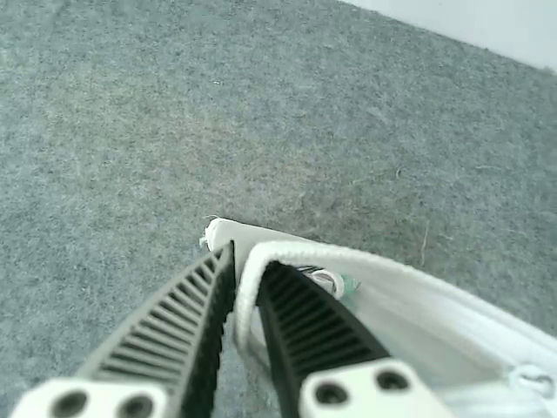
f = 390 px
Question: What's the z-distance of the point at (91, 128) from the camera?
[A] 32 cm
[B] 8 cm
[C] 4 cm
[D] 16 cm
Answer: [A]

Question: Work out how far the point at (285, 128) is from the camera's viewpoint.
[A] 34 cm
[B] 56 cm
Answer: [A]

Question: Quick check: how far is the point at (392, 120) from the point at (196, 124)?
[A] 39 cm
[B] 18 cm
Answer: [B]

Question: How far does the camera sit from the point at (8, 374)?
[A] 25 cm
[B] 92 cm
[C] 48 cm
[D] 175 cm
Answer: [A]

